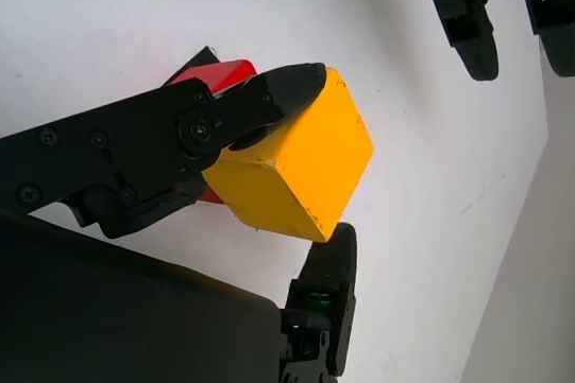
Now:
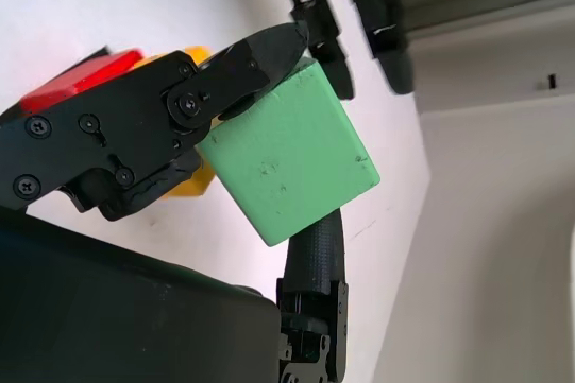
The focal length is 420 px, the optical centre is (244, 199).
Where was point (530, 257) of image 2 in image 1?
out of view
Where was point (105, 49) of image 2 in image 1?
[208, 50]
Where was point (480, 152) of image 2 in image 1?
out of view
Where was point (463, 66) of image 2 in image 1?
out of view
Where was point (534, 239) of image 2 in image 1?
out of view
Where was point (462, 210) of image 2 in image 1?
out of view
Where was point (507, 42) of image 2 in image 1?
out of view
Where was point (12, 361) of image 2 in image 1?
on the gripper
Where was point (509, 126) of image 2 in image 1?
out of view
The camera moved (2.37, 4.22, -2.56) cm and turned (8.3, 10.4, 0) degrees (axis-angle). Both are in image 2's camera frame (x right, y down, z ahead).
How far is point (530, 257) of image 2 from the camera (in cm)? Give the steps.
Same point in image 1: out of view, so can't triangulate
Depth ≈ 85.1 cm
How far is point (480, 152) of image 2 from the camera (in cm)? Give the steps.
Same point in image 1: out of view, so can't triangulate
Depth ≈ 108.0 cm
